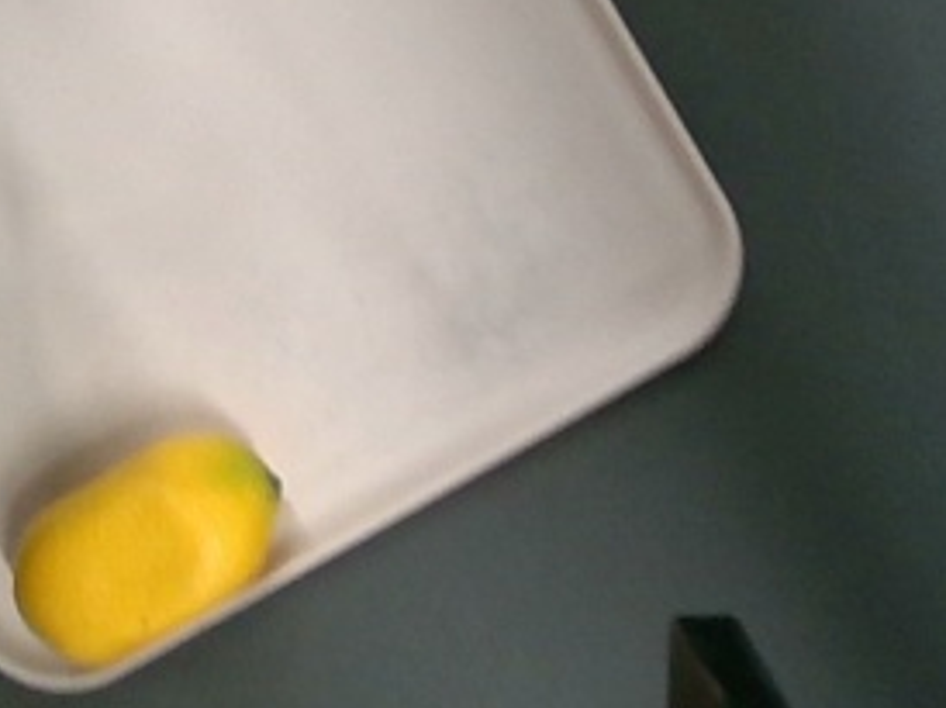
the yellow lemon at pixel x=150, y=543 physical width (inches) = 1.9
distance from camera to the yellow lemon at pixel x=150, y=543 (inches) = 14.8
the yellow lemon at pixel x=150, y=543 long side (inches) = 3.2
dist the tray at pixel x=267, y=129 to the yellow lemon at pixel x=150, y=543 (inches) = 5.2
